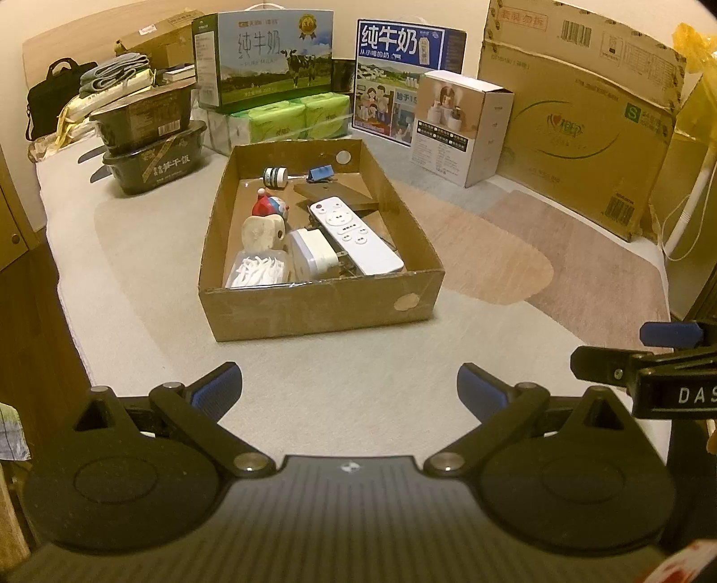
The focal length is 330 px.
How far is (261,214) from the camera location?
382mm

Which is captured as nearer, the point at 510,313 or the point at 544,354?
the point at 544,354

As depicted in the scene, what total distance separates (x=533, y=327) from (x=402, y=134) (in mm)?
515

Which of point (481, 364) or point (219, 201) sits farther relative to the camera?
point (219, 201)

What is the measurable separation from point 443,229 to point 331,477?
1.399 ft

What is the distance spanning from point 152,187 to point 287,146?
0.836ft

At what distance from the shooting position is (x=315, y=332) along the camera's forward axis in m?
0.303

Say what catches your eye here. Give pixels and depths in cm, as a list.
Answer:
- blue clip [321,173]: 50.3 cm
- small spool [274,176]: 47.8 cm
- white carton [462,126]: 48.6 cm
- open cardboard box [323,305]: 28.0 cm
- white plug adapter [312,254]: 28.8 cm
- white remote [354,234]: 34.3 cm

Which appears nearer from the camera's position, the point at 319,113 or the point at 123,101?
the point at 123,101

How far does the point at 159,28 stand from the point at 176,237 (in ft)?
4.207

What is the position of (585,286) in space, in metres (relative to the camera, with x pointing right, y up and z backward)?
(0.325, -0.004, -0.378)

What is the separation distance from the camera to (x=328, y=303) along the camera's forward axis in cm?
27.9

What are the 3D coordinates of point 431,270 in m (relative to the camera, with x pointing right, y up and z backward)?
(0.070, 0.011, -0.280)

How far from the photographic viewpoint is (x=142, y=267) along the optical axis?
0.356 meters

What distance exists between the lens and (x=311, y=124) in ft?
1.986

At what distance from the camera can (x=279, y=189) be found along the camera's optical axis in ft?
1.627

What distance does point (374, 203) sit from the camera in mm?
447

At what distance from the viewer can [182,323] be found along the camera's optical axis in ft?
0.993
